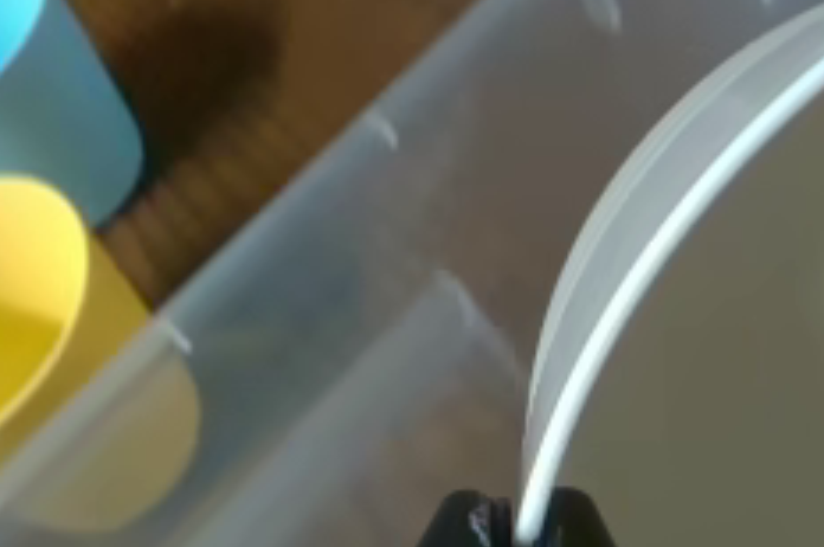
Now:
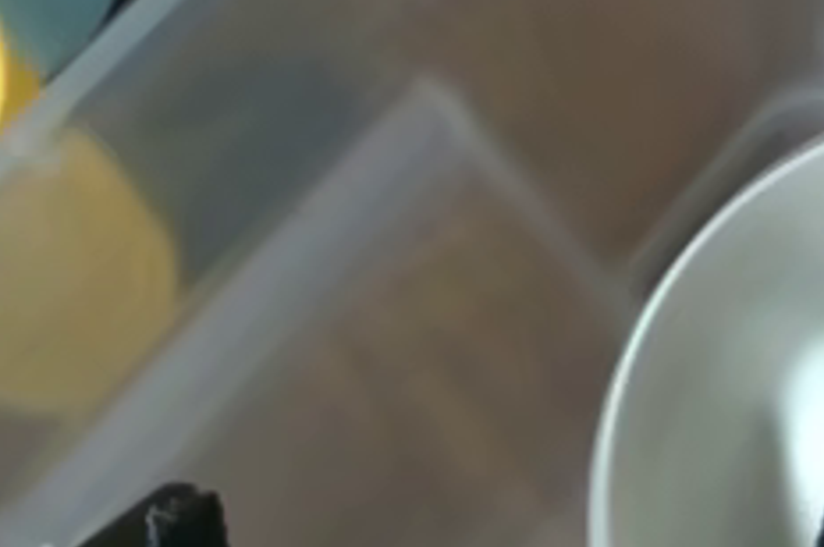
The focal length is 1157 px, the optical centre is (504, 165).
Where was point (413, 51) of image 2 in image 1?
[435, 254]
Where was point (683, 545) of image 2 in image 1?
out of view
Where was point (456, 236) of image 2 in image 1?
[458, 390]
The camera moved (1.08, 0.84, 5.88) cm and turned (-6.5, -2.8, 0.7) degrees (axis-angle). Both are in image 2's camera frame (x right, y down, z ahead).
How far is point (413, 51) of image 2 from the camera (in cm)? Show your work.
Same point in image 1: (435, 254)
Lens distortion: small
Corrected for the turn = (435, 254) rotated by (6.5, 2.8, -0.7) degrees = (492, 123)
Parallax in x = 492 - 413 = 79 px
Pixels from centre = 492 - 504 = -12 px
Depth = (focal length × move right - pixels from centre × move ahead) / parallax = (1157 × 1.08 - (-12) × 5.88) / 79 = (1249.56 - (-70.56)) / 79 = 1320.12 / 79 = 16.7 cm
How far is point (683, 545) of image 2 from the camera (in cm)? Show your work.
Same point in image 1: out of view, so can't triangulate
Depth ≈ 17.4 cm
